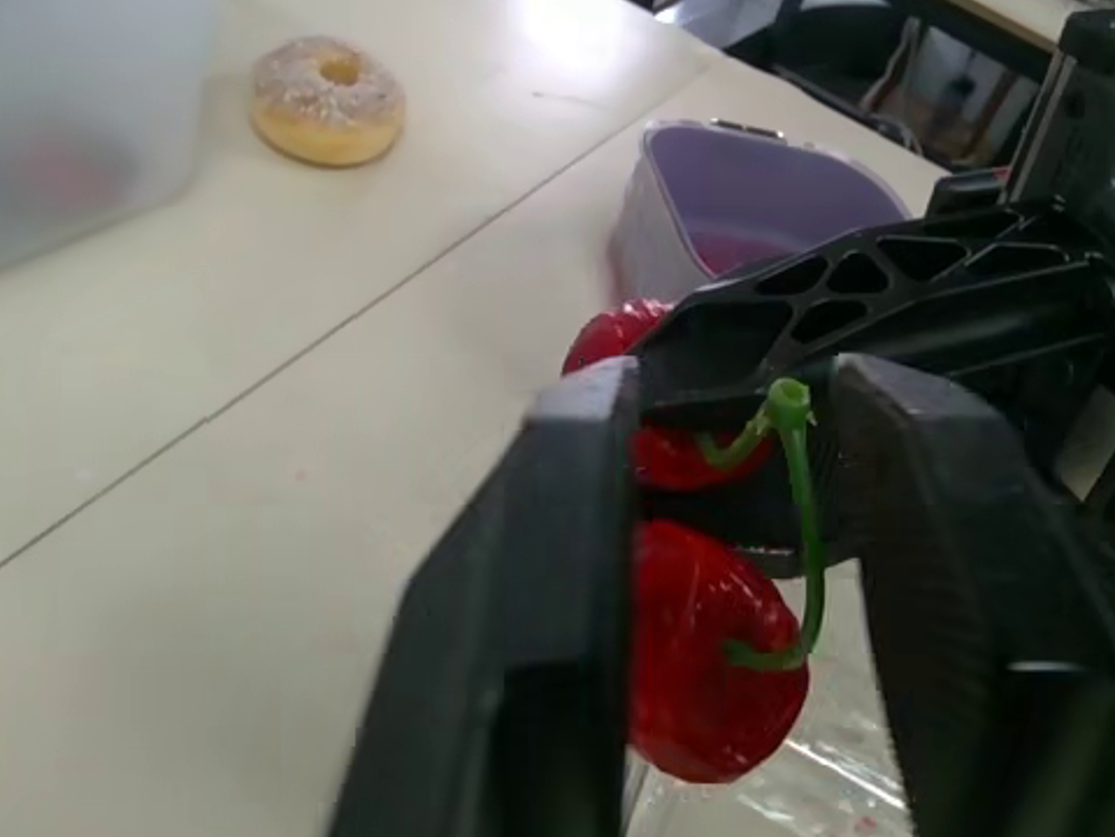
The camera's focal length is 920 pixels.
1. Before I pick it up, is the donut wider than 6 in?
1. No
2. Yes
1
